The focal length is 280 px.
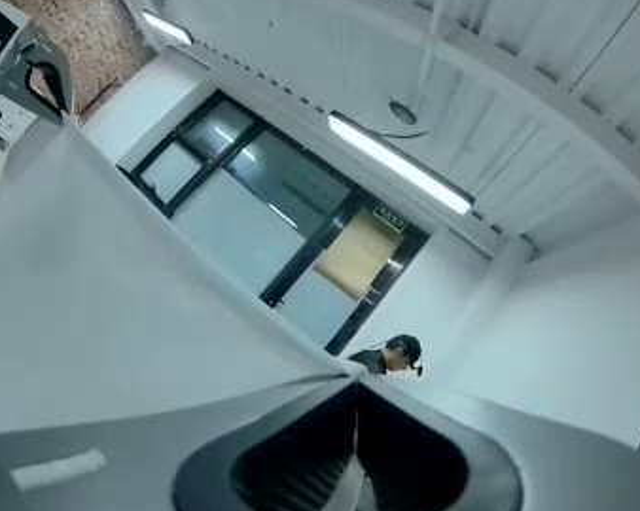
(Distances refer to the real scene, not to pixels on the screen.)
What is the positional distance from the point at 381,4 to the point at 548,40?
2.825 feet

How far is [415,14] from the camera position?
112.0cm

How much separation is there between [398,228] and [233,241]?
176.6 cm

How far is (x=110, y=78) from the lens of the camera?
3346 millimetres

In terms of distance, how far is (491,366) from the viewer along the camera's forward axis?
1.568 metres

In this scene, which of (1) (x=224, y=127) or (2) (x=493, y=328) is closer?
(2) (x=493, y=328)

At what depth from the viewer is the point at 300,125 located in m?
3.062

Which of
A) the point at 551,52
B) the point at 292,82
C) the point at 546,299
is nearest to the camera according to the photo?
the point at 551,52

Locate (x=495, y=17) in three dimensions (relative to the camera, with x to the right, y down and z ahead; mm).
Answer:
(787, -1113, 920)

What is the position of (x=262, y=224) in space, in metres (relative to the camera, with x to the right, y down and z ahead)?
(-0.638, -0.340, 3.130)

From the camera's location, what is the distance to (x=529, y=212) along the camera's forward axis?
5.959 feet

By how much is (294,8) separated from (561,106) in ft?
6.548

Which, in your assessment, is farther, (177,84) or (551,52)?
(177,84)

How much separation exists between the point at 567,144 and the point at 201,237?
3.393 metres

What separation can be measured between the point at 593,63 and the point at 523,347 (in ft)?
4.979

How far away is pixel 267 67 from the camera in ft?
9.259

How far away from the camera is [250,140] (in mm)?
3431

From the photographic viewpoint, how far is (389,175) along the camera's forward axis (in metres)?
2.636

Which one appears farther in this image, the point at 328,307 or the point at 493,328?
the point at 328,307

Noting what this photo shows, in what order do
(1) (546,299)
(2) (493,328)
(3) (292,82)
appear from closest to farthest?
1. (1) (546,299)
2. (2) (493,328)
3. (3) (292,82)

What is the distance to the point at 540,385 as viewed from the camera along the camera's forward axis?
3.370ft

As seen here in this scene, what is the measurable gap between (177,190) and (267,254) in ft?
4.897

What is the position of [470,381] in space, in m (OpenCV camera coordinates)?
(0.989, 0.871, 1.688)
